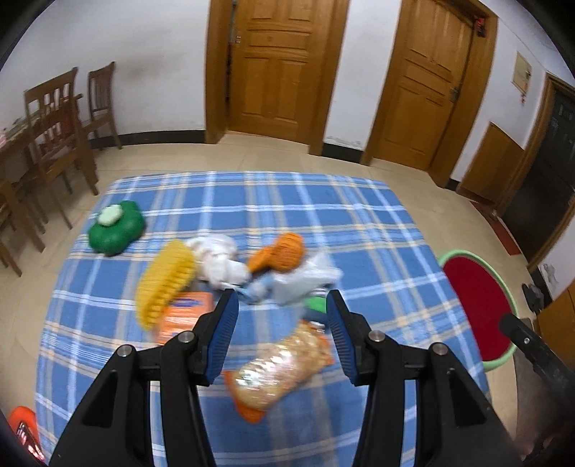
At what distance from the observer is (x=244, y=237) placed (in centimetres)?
27.6

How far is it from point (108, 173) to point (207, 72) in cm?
112.9

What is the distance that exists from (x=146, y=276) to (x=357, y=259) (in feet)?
0.775

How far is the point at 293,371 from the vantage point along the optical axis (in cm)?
15.4

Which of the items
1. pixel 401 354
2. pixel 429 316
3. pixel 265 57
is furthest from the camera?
pixel 265 57

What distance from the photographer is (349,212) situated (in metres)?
0.336

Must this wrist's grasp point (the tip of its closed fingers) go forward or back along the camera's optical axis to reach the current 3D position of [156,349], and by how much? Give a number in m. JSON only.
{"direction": "back", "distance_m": 0.062}

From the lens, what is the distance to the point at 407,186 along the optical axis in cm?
161.4

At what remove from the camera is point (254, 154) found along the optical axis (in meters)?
1.629

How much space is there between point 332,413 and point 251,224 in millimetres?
242

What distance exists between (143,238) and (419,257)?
391 mm

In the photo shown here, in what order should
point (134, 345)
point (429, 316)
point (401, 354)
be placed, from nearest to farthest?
point (401, 354) < point (134, 345) < point (429, 316)

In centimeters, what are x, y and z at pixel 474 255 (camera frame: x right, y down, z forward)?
(38.8, 3.6, 32.8)

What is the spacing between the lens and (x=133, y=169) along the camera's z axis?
4.509 ft

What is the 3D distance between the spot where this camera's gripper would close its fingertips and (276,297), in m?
0.081

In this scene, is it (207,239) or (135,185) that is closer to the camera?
(207,239)

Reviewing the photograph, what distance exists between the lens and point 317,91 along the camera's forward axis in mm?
1490

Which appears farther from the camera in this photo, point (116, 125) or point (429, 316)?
point (116, 125)

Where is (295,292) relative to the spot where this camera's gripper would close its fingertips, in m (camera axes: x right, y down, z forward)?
(0.010, 0.017, 0.074)

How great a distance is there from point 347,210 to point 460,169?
2.154m

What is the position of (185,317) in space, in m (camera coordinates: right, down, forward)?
(-0.077, 0.062, 0.151)

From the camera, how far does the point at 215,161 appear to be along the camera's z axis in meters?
1.507

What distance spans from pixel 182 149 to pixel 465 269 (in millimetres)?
1956

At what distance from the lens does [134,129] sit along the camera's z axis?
5.128ft

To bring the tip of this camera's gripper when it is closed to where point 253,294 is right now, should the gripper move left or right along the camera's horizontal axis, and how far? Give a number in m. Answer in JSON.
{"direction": "left", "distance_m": 0.029}

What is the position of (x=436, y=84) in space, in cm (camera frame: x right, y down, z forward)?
(135.9, -137.5, 126.8)

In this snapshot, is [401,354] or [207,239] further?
[207,239]
